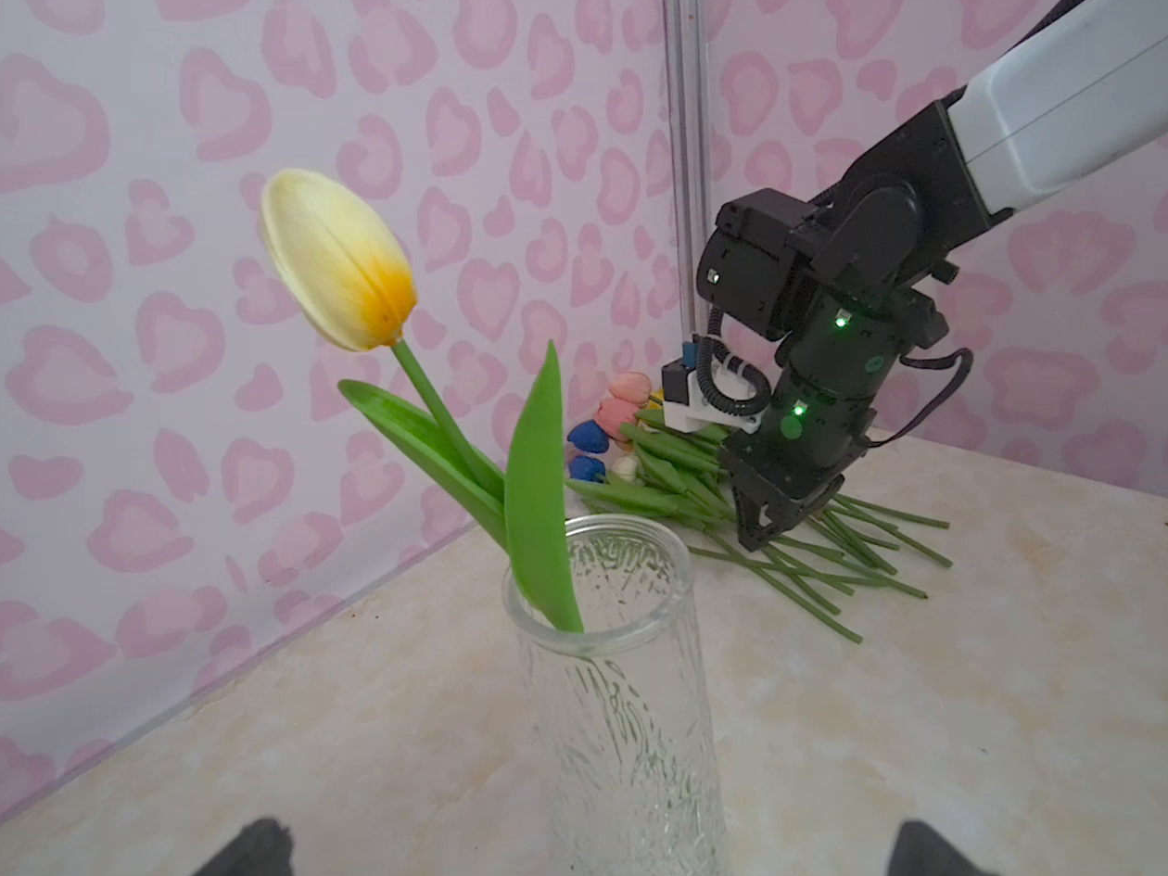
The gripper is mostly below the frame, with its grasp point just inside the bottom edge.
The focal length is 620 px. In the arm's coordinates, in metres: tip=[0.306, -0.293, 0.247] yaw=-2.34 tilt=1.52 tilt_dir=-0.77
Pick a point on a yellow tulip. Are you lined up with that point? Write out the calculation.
Yellow tulip: pixel (336, 251)
Where the gripper would land, going straight down: below the image
Offset right in the image ≈ -0.049 m
Offset up in the image ≈ 0.110 m
Image right, in the arm's axes = (cos(yaw), sin(yaw)) = (cos(-2.34), sin(-2.34)) = (-0.696, -0.718)
Image up, in the arm's axes = (-sin(yaw), cos(yaw)) = (0.718, -0.696)
Move = offset right × image right + offset up × image up = -0.049 × (-0.696, -0.718) + 0.110 × (0.718, -0.696) = (0.113, -0.041) m
New position = tip + move = (0.306, -0.293) + (0.113, -0.041) = (0.419, -0.334) m
Distance to move = √(0.113² + (-0.041)²) = 0.120 m
Lined up (within 0.02 m)? 0.120 ≥ 0.02, so no
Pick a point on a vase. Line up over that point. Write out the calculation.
Vase: pixel (615, 679)
Where the gripper would land, going straight down: below the image
Offset right in the image ≈ 0.005 m
Offset up in the image ≈ 0.094 m
Image right, in the arm's axes = (cos(yaw), sin(yaw)) = (cos(-2.34), sin(-2.34)) = (-0.696, -0.718)
Image up, in the arm's axes = (-sin(yaw), cos(yaw)) = (0.718, -0.696)
Move = offset right × image right + offset up × image up = 0.005 × (-0.696, -0.718) + 0.094 × (0.718, -0.696) = (0.064, -0.069) m
New position = tip + move = (0.306, -0.293) + (0.064, -0.069) = (0.370, -0.362) m
Distance to move = √(0.064² + (-0.069)²) = 0.094 m
Lined up before moving (within 0.02 m)? 0.094 ≥ 0.02, so no
